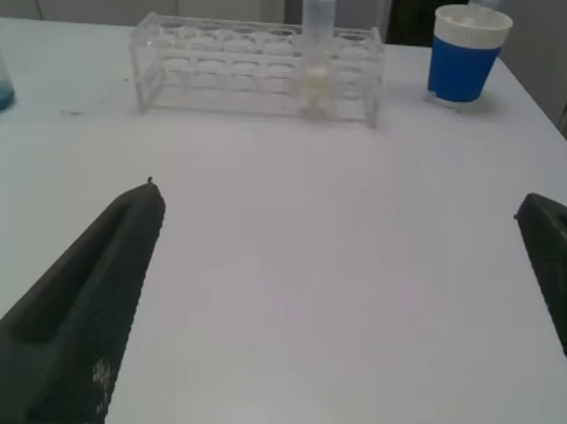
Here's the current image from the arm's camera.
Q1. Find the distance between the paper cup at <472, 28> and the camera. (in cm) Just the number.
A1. 45

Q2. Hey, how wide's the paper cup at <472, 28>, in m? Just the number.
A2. 0.06

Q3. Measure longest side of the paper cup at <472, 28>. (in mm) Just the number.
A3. 97

